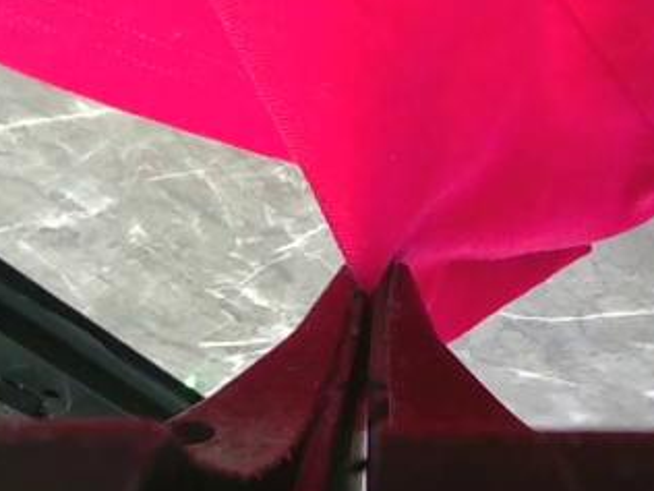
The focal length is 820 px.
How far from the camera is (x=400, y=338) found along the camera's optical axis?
0.105m

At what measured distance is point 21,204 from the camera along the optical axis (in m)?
0.244

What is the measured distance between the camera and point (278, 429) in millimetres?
78

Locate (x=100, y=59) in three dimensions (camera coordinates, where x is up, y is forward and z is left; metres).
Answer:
(0.044, 0.195, 0.053)

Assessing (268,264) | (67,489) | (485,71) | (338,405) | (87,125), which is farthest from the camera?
(268,264)

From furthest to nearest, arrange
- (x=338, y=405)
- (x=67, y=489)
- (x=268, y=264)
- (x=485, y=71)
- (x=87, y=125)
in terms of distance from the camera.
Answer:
(x=268, y=264)
(x=87, y=125)
(x=485, y=71)
(x=338, y=405)
(x=67, y=489)

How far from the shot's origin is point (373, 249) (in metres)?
0.140

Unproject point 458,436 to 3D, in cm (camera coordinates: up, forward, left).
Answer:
(-0.8, 3.4, -0.6)

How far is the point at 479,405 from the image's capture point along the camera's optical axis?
0.084 m

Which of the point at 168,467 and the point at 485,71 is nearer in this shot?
the point at 168,467

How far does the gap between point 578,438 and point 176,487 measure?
0.019 meters

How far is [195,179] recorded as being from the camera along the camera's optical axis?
225mm

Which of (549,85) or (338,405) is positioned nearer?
(338,405)

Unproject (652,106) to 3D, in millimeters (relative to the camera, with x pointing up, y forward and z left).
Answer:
(31, 176, -74)

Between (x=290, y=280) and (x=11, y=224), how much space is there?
0.278ft

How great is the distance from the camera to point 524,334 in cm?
25.4

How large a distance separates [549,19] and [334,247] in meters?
0.097

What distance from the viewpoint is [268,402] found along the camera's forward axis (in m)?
0.086

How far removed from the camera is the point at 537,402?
28.1cm

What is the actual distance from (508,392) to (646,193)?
4.30 inches

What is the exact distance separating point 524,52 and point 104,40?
96mm

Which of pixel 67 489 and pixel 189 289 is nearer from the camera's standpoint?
pixel 67 489

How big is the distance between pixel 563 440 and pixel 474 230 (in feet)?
0.462
